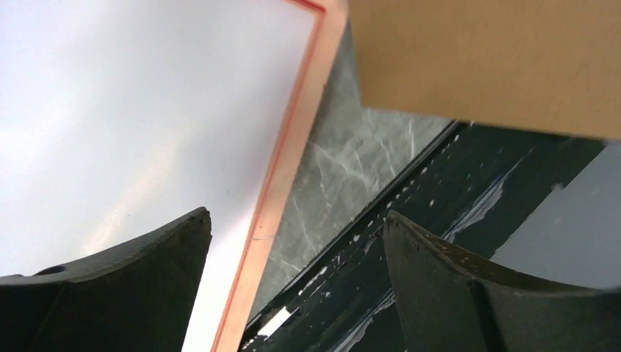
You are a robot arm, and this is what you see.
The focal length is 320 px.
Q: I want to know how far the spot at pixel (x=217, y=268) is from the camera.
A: 23.7 cm
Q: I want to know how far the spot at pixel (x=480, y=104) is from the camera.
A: 19.8 cm
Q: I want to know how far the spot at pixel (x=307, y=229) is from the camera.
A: 25.1 cm
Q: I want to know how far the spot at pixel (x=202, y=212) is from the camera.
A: 13.7 cm
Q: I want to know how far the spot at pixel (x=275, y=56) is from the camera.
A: 22.5 cm
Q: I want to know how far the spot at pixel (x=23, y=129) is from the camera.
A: 19.2 cm
